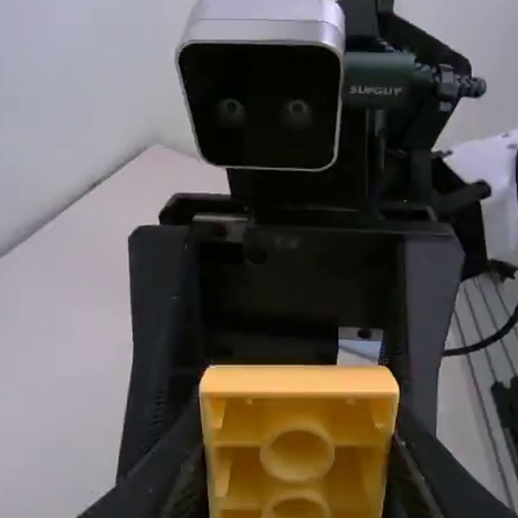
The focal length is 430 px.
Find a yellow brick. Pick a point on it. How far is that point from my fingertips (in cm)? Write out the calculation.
Where the fingertips would meet: pixel (297, 413), depth ≈ 9.5 cm
Yellow brick: pixel (299, 381), depth ≈ 6.8 cm
Ahead = object depth - fingertip depth = 6.8 - 9.5 = -2.7 cm
Right of the fingertips ≈ 0.0 cm
Down from the fingertips ≈ -1.5 cm
Total distance = sqrt(ahead^2 + right^2 + down^2) = sqrt((-2.7)^2 + 0.0^2 + (-1.5)^2) = 3.1 cm
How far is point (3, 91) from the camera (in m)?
0.483
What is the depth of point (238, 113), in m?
0.116
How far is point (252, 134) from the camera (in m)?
0.120
